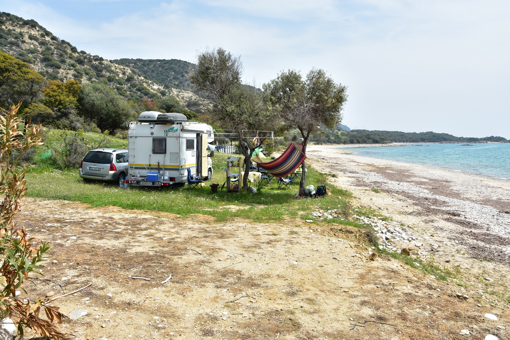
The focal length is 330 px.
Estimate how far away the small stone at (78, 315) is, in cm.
369.5
